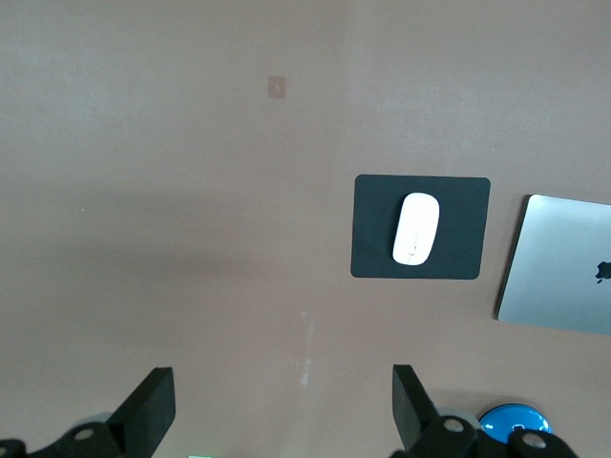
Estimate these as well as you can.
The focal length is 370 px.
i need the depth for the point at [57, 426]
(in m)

Approx. 0.645 m.

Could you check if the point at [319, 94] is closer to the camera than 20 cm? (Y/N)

N.

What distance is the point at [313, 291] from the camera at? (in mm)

Approx. 597 mm.

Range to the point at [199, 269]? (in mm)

Approx. 586 mm.

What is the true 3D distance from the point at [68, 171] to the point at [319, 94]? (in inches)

Approx. 15.3 in.

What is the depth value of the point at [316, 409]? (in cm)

Approx. 64.7 cm.

